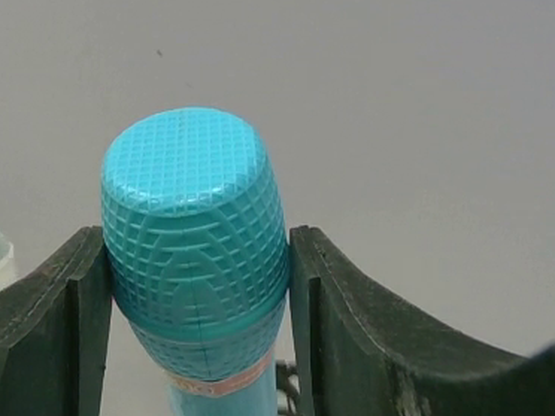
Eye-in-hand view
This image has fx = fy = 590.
### Estimate the distance that separates point [91, 263] and point [552, 233]. Measure in centimeters. A rough figure will do.
That's roughly 35 centimetres.

### Where along the depth axis is point [164, 343], counting from the camera? Measure in centimeters. A rough figure will do.
The camera is 14 centimetres from point [164, 343].

### What's the depth to point [91, 263]? Measure in centimeters. A rough figure will do.
12 centimetres from the camera.

### Find the distance between point [355, 403] and point [167, 358]. Measure in centimeters. A rough figure will do.
I get 7 centimetres.

### In this picture, how far from the camera is point [436, 82]? Measure in centimeters. A rough figure will do.
About 36 centimetres.

### closest to cam between point [552, 233] and point [167, 358]?
The closer one is point [167, 358].

